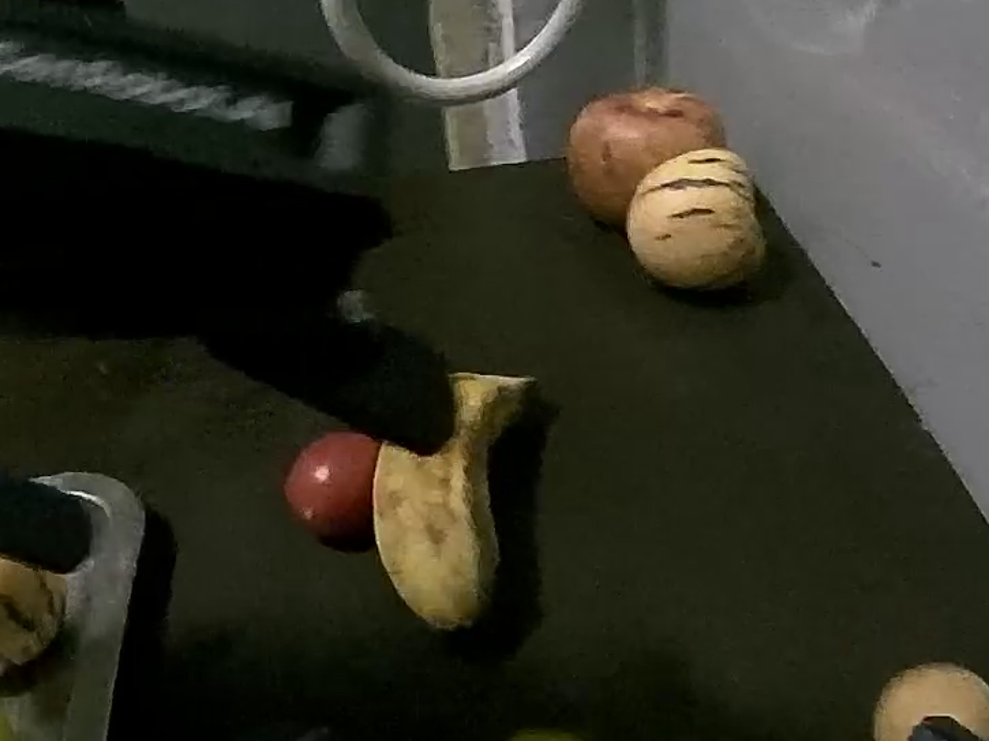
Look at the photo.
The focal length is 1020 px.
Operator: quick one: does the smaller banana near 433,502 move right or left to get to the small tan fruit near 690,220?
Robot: right
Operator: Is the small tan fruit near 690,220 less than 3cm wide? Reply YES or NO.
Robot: NO
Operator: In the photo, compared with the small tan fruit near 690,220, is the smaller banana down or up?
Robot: down
